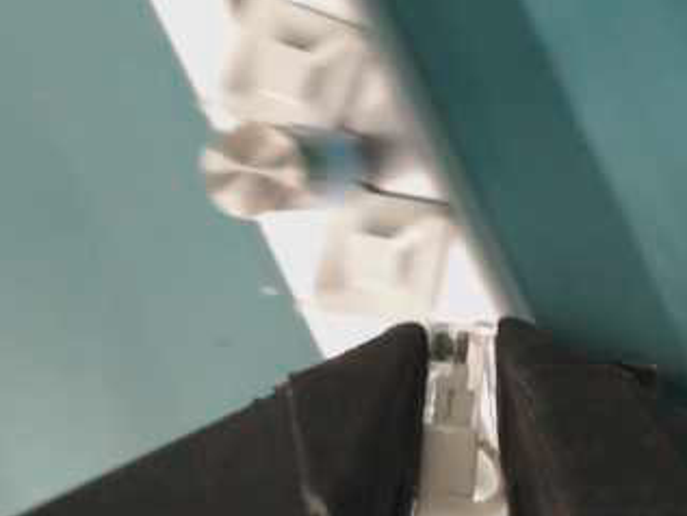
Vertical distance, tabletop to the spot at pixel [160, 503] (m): 0.17
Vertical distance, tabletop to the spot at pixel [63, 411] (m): 0.00
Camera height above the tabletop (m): 0.24
